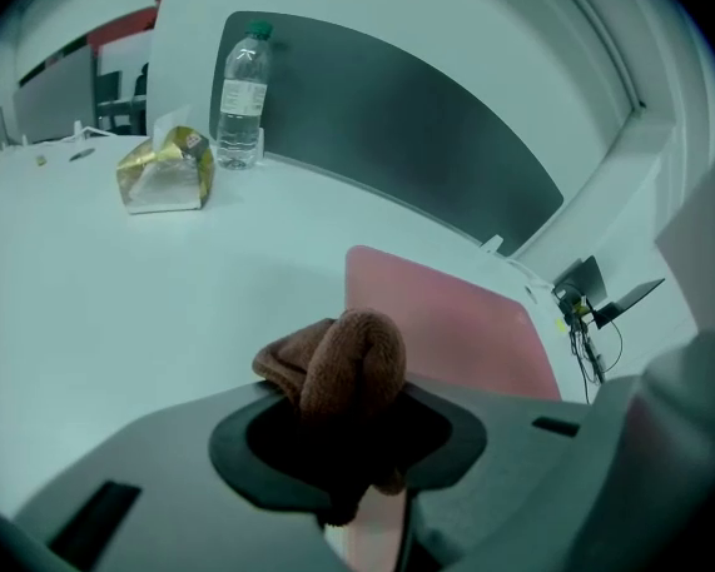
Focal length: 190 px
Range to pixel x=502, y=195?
roughly 34.1 centimeters
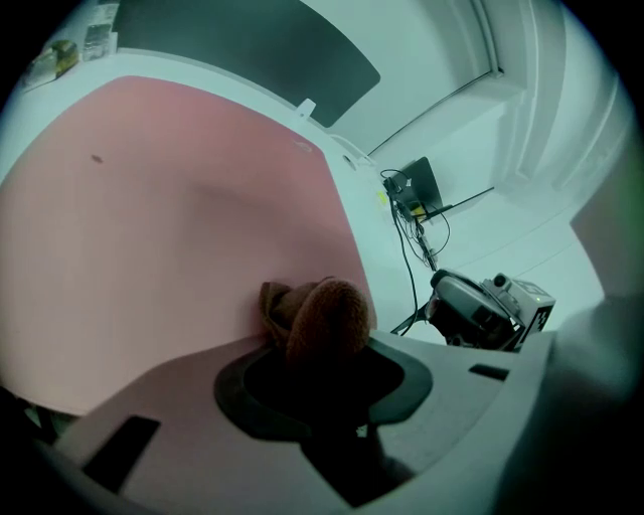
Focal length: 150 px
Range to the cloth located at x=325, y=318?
roughly 7.0 centimeters
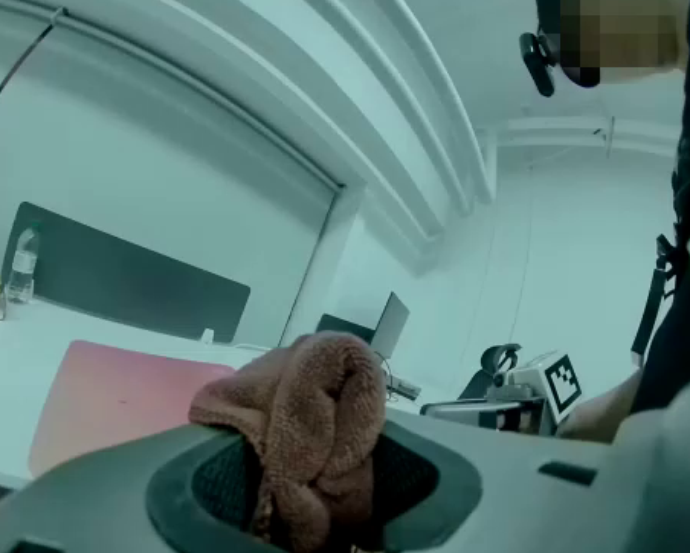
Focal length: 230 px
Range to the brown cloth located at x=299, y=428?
roughly 7.1 centimeters
